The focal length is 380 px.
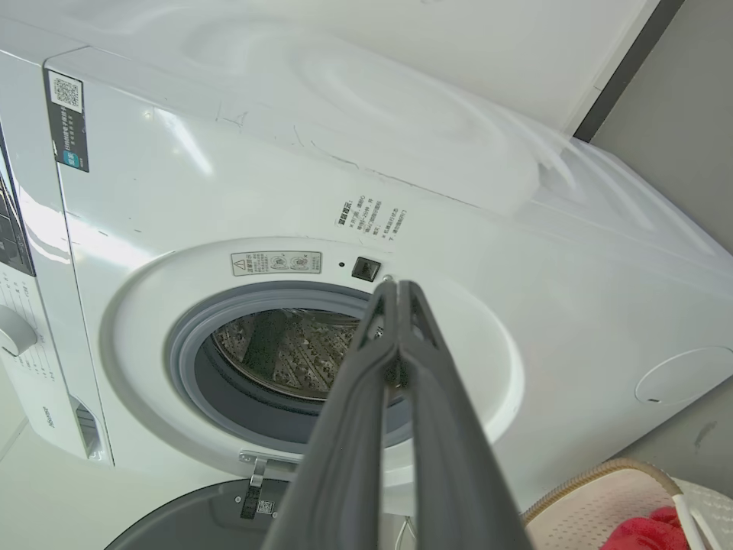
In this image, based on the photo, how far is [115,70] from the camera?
25.3cm

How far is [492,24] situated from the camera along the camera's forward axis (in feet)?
2.33

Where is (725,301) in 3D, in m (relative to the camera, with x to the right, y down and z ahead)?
(0.350, 0.026, 0.331)

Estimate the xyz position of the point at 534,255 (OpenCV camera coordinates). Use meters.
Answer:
(0.140, -0.016, 0.303)

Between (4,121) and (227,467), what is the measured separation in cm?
52.2

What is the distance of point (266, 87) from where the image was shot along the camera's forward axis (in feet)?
1.06

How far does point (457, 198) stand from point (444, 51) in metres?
0.63

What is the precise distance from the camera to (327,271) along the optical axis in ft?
1.15

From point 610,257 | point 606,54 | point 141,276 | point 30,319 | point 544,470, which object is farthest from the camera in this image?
point 606,54

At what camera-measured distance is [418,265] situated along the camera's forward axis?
0.32 m

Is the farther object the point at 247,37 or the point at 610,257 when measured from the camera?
the point at 247,37

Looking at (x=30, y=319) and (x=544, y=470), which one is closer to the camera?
(x=30, y=319)

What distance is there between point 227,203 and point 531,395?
38.3 centimetres

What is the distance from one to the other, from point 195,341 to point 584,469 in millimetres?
594

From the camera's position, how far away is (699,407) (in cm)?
44.8

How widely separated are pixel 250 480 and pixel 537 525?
0.42 m

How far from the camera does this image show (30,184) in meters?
0.29

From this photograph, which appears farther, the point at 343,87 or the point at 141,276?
the point at 343,87

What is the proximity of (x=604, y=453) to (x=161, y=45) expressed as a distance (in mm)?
727

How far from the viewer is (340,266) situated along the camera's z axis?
1.136 feet

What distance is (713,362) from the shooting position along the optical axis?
388 mm

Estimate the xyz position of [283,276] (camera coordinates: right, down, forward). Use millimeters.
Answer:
(-77, 1, 356)

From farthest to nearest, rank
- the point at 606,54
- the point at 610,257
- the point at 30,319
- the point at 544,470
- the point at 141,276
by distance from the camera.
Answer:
the point at 606,54 → the point at 544,470 → the point at 30,319 → the point at 141,276 → the point at 610,257
